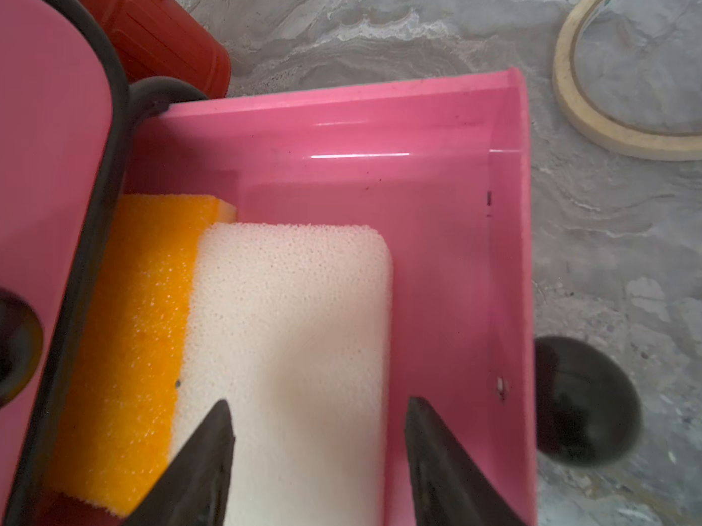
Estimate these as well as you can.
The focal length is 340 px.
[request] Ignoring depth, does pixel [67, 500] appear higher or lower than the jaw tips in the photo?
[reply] lower
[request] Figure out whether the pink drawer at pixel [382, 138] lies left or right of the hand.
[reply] right
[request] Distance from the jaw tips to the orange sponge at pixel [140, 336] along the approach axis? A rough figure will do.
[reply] 38 millimetres
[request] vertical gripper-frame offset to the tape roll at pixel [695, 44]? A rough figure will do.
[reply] 89 millimetres up
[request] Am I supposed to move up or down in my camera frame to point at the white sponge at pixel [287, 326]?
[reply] up
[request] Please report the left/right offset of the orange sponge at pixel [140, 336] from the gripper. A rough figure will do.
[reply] 72 millimetres left
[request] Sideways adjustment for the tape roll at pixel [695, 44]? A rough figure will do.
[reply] 162 millimetres right
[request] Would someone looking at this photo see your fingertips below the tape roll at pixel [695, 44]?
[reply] yes
